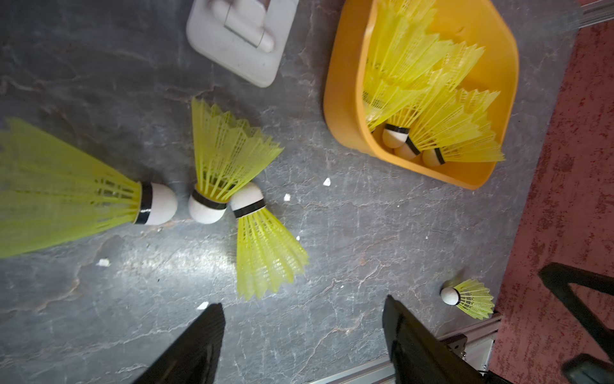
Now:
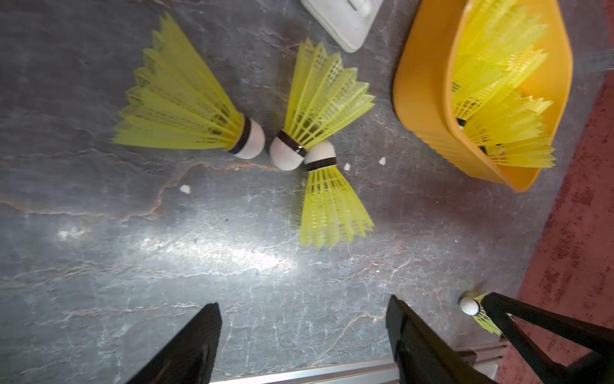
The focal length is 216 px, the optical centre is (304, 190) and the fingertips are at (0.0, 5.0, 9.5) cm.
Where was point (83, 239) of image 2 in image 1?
[0, 337]
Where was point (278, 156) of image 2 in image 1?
[195, 213]
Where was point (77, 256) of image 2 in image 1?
out of view
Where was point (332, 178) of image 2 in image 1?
[263, 219]
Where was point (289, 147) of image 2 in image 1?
[203, 205]
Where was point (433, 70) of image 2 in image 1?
[347, 96]
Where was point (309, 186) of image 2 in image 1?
[240, 231]
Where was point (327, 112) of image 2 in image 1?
[228, 169]
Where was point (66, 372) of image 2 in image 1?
out of view
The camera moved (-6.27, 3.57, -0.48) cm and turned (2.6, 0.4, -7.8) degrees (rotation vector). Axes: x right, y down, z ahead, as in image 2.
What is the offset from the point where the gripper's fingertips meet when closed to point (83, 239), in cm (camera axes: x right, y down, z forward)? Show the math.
In image 1: (0, 337)
Lens distortion: small
Corrected for the turn = (0, 337) rotated by (-2.6, -0.4, 7.8) degrees = (-32, 308)
Parallax in x = -32 - 83 = -115 px
Pixels from centre = -32 - 304 = -336 px
Depth = (focal length * move right - pixels from centre * move ahead) / parallax = (216 * (-6.27) - (-336) * (-0.48)) / (-115) = (-1354.32 - 161.28) / (-115) = -1515.6 / (-115) = 13.2 cm
Right of the camera ≈ -13.5 cm
Down from the camera ≈ 2.8 cm
Offset = (right, down, depth) - fingertips = (-13.5, 2.8, 13.2) - (0.0, 5.0, 9.5) = (-13.5, -2.2, 3.7) cm
Between the fingers? no
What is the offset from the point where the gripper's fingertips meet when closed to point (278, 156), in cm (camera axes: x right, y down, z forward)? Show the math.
In image 1: (195, 213)
Lens distortion: small
Corrected for the turn = (195, 213) rotated by (-2.6, -0.4, 7.8) degrees = (190, 208)
Parallax in x = 190 - 278 = -88 px
Pixels from centre = 190 - 304 = -114 px
Depth = (focal length * move right - pixels from centre * move ahead) / parallax = (216 * (-6.27) - (-114) * (-0.48)) / (-88) = (-1354.32 - 54.72) / (-88) = -1409.04 / (-88) = 16.0 cm
Right of the camera ≈ -1.9 cm
Down from the camera ≈ -2.3 cm
Offset = (right, down, depth) - fingertips = (-1.9, -2.3, 16.0) - (0.0, 5.0, 9.5) = (-1.9, -7.3, 6.5) cm
Between the fingers? no
